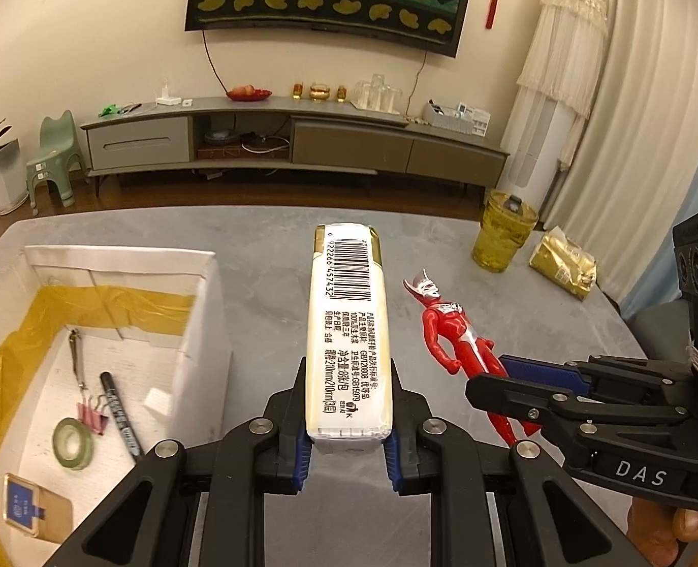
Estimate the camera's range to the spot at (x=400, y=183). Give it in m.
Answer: 1.78 m
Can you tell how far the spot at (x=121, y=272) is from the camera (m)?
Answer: 0.21 m
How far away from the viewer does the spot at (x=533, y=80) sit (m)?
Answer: 1.22 m
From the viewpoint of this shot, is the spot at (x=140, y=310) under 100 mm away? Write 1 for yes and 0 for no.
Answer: 0
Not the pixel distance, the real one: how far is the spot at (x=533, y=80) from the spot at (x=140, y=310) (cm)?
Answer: 193 cm
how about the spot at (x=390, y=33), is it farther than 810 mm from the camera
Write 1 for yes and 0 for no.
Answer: 1
